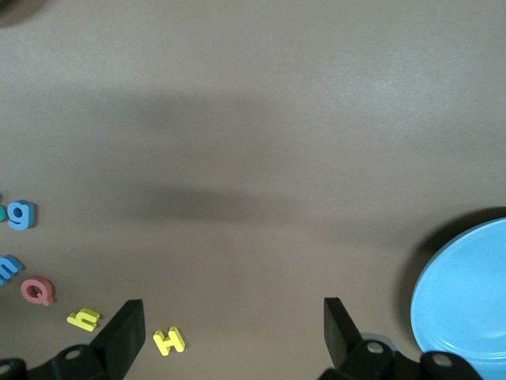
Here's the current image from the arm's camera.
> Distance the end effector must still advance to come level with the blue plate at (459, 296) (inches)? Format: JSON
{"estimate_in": 5.8}
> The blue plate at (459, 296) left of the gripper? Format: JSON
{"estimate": false}
